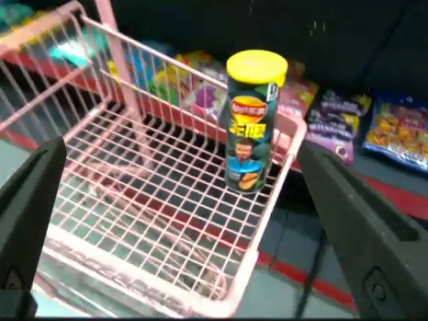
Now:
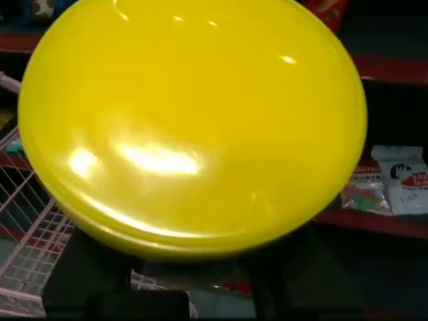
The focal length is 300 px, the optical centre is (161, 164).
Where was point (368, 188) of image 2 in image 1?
out of view
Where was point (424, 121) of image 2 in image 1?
out of view
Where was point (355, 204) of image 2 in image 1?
out of view
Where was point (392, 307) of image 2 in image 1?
out of view
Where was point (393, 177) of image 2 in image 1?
out of view
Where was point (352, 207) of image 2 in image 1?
out of view
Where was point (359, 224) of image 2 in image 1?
out of view
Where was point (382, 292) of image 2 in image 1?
out of view
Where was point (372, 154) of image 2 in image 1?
out of view
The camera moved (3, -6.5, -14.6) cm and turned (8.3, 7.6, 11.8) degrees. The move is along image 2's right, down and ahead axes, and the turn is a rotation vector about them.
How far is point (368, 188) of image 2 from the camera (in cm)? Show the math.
In image 1: out of view, so can't triangulate
Depth ≈ 81.9 cm
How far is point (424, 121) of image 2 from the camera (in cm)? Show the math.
In image 1: out of view, so can't triangulate
Depth ≈ 90.4 cm
